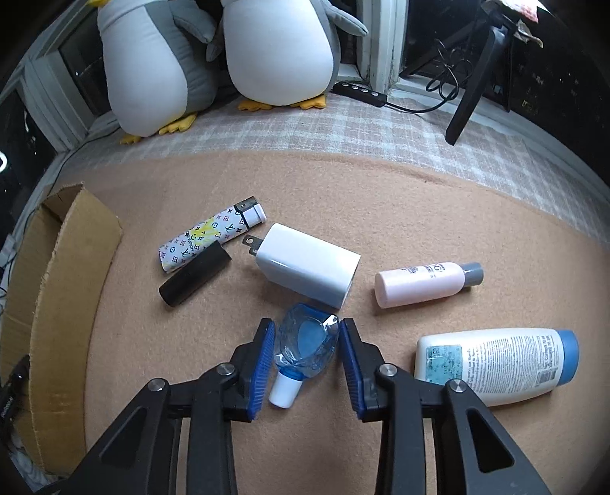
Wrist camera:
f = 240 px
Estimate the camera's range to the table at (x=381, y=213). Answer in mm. 157mm.
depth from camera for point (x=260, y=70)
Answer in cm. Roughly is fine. 17cm.
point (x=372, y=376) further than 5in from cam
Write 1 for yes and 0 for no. 0
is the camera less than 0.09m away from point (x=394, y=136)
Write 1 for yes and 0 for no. 0
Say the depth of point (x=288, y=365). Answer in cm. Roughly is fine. 11cm.
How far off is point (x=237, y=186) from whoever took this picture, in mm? 178mm.
